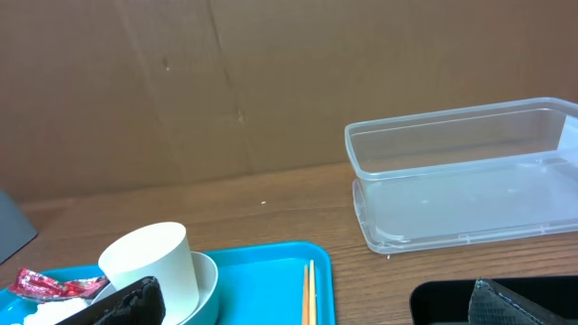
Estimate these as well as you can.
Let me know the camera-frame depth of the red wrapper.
368 millimeters

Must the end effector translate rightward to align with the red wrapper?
no

